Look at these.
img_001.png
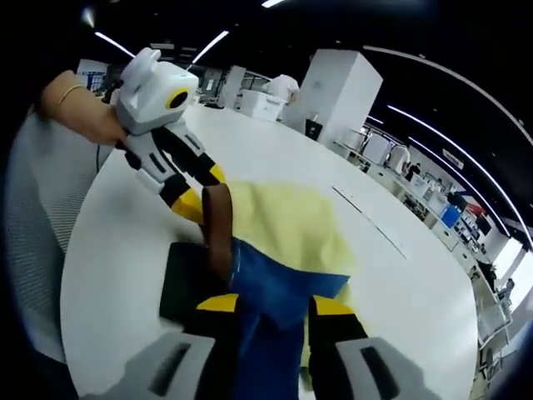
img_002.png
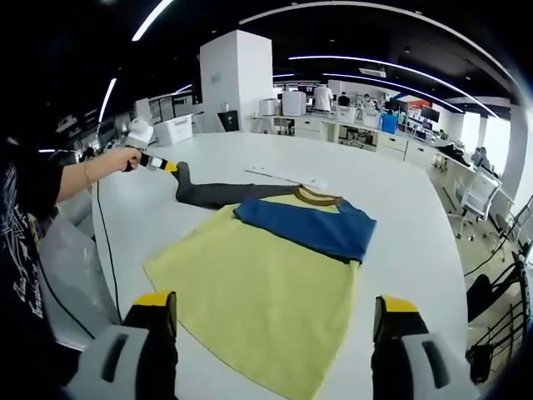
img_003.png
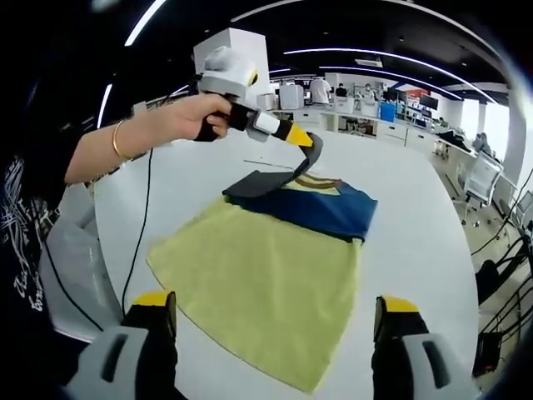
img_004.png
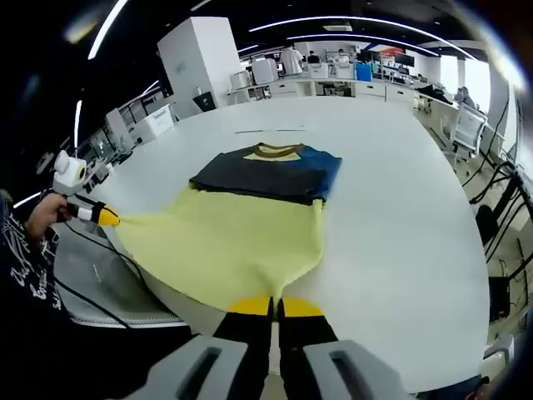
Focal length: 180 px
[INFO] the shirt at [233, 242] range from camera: 24cm
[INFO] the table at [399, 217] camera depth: 23cm
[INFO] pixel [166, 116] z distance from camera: 115cm
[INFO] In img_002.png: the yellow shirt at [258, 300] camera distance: 24cm
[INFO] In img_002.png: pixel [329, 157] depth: 73cm
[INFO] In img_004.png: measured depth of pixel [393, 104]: 67cm
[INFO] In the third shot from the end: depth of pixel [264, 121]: 277cm
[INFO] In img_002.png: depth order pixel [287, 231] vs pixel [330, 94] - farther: Pixel [330, 94]
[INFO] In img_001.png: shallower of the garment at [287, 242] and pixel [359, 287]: The garment at [287, 242]
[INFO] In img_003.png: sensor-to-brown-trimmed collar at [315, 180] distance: 44cm
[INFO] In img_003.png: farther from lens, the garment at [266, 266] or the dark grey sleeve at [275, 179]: The dark grey sleeve
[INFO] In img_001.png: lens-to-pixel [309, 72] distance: 239cm
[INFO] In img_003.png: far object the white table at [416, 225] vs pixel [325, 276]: The white table at [416, 225]
